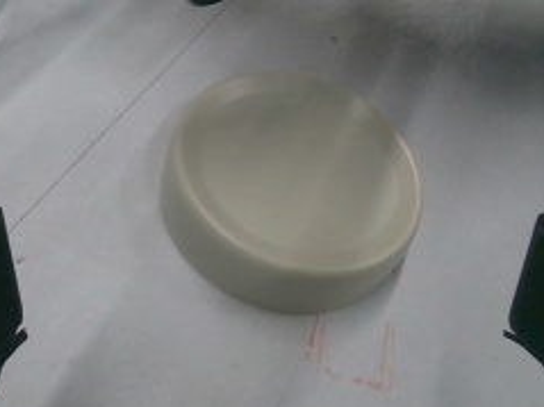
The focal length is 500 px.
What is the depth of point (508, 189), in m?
0.196
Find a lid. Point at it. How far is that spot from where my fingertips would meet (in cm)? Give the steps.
Where the fingertips would meet: at (256, 251), depth ≈ 10.8 cm
Lid: at (292, 187), depth ≈ 14.9 cm
Forward = object depth − fingertip depth = 14.9 − 10.8 = 4.1 cm
Right of the fingertips ≈ 1.3 cm
Down from the fingertips ≈ -2.1 cm
Straight-line distance = √(forward² + right² + down²) = √(4.1² + 1.3² + (-2.1)²) = 4.8 cm
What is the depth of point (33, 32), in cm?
18.3
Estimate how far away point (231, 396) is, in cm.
13.5
